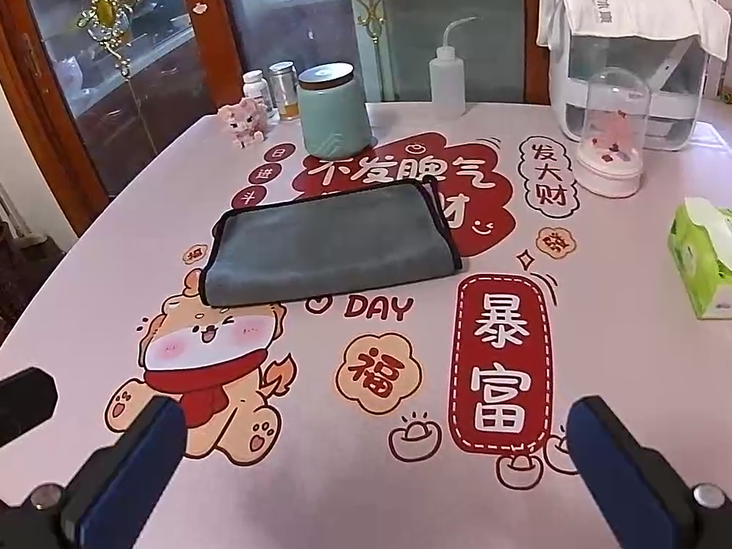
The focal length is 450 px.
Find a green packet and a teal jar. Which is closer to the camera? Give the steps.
Green packet: pixel (729, 273), depth ~ 36.5 cm
Teal jar: pixel (336, 127), depth ~ 67.2 cm
Depths: 36.5 < 67.2
Closer to the camera: green packet
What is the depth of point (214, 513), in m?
0.328
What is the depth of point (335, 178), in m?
0.675
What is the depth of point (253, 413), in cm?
40.1
